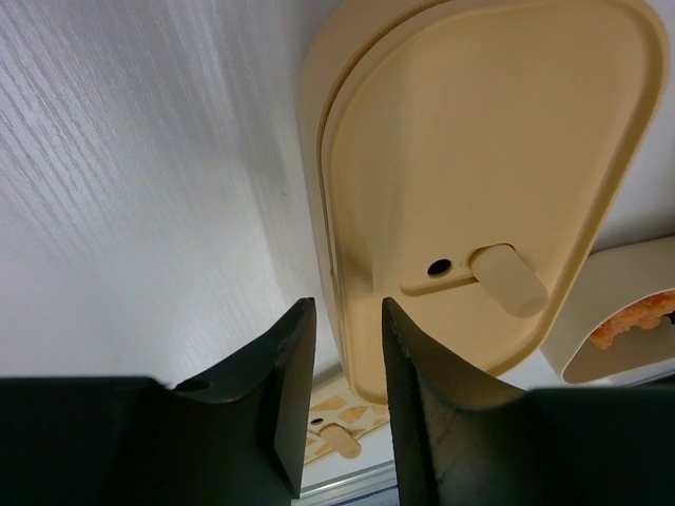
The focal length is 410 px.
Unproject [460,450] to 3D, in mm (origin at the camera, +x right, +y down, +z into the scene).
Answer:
(15, 25, 51)

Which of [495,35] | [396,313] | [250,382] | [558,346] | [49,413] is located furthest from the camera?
[558,346]

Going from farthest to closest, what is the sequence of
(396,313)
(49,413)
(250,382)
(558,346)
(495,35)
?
(558,346) → (396,313) → (495,35) → (250,382) → (49,413)

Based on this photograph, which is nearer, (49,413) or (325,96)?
(49,413)

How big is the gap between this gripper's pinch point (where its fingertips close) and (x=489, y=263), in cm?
5.8

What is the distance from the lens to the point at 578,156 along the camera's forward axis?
0.133 m

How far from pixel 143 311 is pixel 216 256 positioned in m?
0.047

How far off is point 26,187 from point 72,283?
1.85 inches

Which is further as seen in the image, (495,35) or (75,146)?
(75,146)

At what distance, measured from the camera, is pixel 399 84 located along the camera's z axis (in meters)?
0.104

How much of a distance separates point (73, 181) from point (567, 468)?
162mm

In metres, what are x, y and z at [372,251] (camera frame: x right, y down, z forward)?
(0.010, -0.001, 0.142)

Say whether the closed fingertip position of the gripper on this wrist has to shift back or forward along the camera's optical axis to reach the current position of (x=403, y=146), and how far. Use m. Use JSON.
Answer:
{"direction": "back", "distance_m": 0.032}

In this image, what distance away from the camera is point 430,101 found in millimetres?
109

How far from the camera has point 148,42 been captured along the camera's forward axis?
0.120 metres

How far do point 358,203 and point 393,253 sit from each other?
27 mm

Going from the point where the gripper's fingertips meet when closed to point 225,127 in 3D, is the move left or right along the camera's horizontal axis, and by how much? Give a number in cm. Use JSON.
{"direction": "left", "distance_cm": 4.2}

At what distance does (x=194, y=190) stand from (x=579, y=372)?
0.293 meters

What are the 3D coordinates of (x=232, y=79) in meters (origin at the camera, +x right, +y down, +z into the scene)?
(-0.036, -0.057, 0.133)

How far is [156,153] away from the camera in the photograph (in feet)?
0.468

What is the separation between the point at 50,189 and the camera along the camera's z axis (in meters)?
0.141

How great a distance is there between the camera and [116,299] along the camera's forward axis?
18.2cm

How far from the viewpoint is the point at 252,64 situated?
0.432 feet

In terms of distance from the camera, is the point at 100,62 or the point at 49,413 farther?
the point at 100,62

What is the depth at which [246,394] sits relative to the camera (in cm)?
6.3

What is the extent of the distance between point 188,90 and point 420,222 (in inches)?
3.43

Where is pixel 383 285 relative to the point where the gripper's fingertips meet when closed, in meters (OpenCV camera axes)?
(0.014, -0.007, 0.006)
